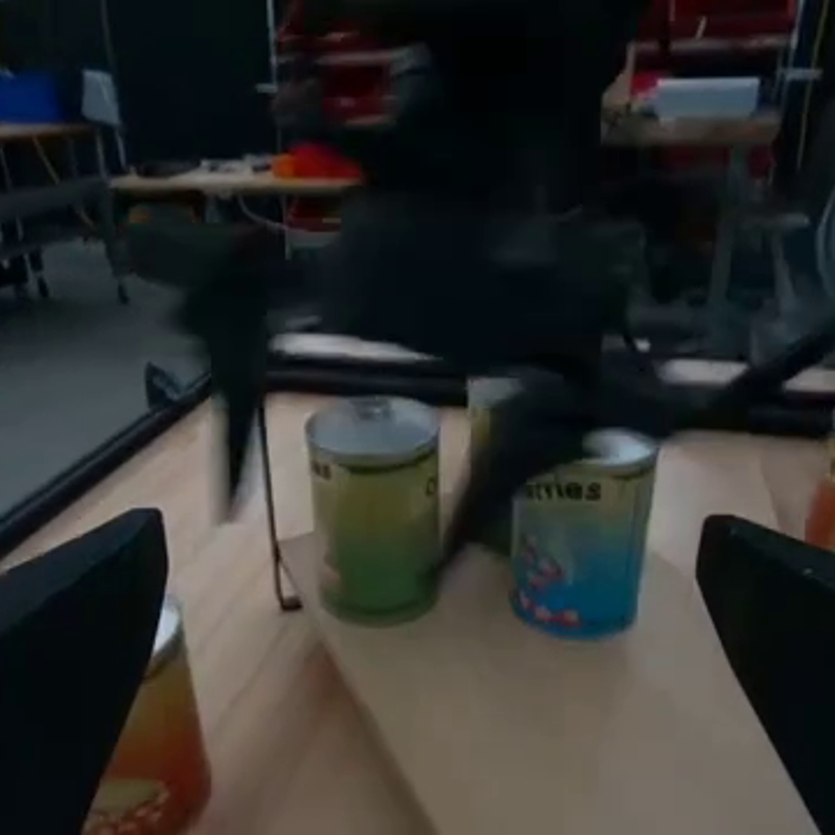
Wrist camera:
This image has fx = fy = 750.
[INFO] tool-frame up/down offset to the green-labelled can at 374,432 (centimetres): down 7.4
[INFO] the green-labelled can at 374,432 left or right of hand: left
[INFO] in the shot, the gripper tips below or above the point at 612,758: above
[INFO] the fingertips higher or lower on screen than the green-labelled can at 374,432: lower
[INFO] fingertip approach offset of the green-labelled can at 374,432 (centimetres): 24.9
